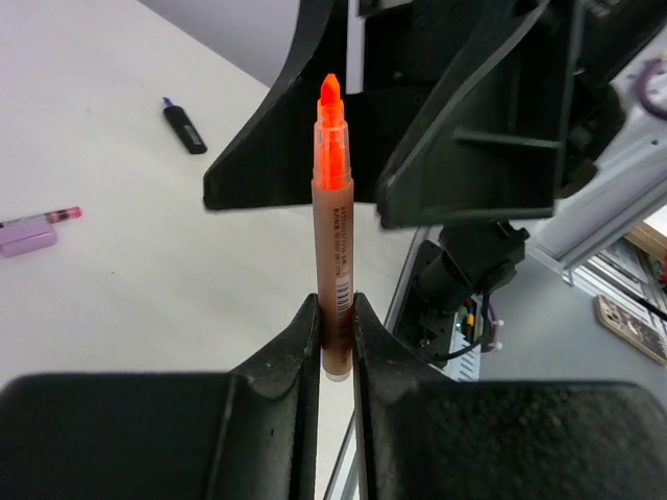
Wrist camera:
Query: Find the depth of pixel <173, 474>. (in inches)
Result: roughly 1.2 inches
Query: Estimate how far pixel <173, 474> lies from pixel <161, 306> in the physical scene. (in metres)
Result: roughly 0.362 metres
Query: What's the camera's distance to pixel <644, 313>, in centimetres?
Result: roughly 79.1 centimetres
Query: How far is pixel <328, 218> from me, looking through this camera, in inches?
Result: roughly 4.2 inches
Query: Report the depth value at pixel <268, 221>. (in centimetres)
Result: roughly 48.7 centimetres
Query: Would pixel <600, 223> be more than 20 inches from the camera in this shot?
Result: yes
